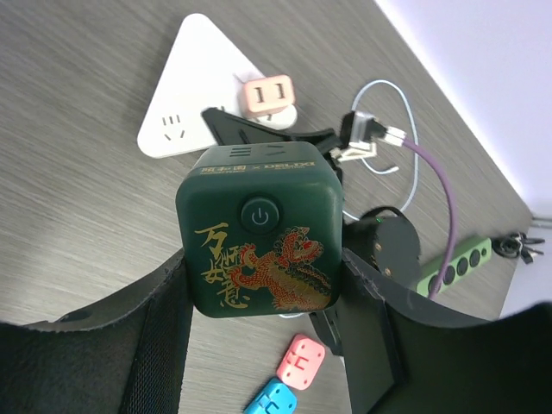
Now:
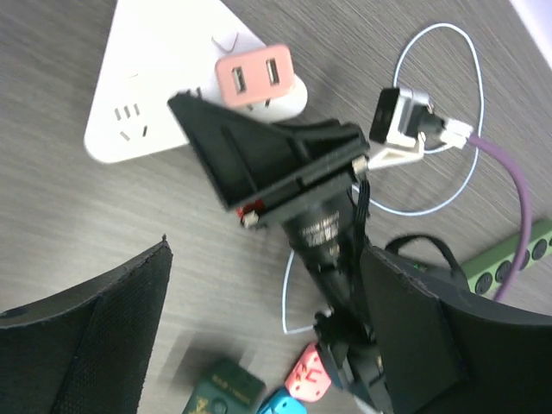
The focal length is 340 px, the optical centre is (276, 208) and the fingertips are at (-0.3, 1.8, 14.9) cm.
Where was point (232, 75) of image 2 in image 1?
[254, 91]
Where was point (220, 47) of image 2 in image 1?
[239, 79]
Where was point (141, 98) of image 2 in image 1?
[182, 110]
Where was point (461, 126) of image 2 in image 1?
[397, 131]
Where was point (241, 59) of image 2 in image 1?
[260, 82]
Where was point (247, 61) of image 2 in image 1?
[264, 83]
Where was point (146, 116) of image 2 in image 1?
[183, 123]
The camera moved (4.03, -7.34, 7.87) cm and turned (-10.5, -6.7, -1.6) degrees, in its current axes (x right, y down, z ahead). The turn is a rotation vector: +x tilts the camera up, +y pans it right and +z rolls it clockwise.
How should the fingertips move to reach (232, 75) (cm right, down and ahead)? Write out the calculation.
In image 1: (254, 91)
Lens distortion: small
Corrected for the turn = (254, 91) rotated by (10.5, 6.7, 1.6) degrees = (298, 16)
Shift in x = 298 - 232 = 66 px
Pixels from centre = 298 - 276 = 22 px
Depth = (focal length * move right - pixels from centre * move ahead) / shift = (340 * 4.03 - 22 * 7.87) / 66 = (1370.2 - 173.14) / 66 = 1197.06 / 66 = 18.1 cm
Right of the camera = (x - centre x) * depth / focal length = (232 - 276) * 18.1 / 340 = -2.3 cm
Down from the camera = (y - centre y) * depth / focal length = (75 - 208) * 18.1 / 340 = -7.1 cm
From the fingertips = (right, down, depth) - fingertips = (-2.3, -7.1, 18.1) - (-0.3, 1.8, 14.9) = (-2.0, -8.9, 3.2) cm
Would closing now pinch that exact spot? no
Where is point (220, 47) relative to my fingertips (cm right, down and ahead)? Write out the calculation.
In image 1: (239, 79)
Lens distortion: small
Corrected for the turn = (239, 79) rotated by (10.5, 6.7, 1.6) degrees = (282, 2)
Shift in x = 282 - 220 = 62 px
Pixels from centre = 282 - 276 = 6 px
Depth = (focal length * move right - pixels from centre * move ahead) / shift = (340 * 4.03 - 6 * 7.87) / 62 = (1370.2 - 47.22) / 62 = 1322.98 / 62 = 21.3 cm
Right of the camera = (x - centre x) * depth / focal length = (220 - 276) * 21.3 / 340 = -3.5 cm
Down from the camera = (y - centre y) * depth / focal length = (47 - 208) * 21.3 / 340 = -10.1 cm
From the fingertips = (right, down, depth) - fingertips = (-3.5, -10.1, 21.3) - (-0.3, 1.8, 14.9) = (-3.2, -11.9, 6.4) cm
Would closing now pinch that exact spot? no
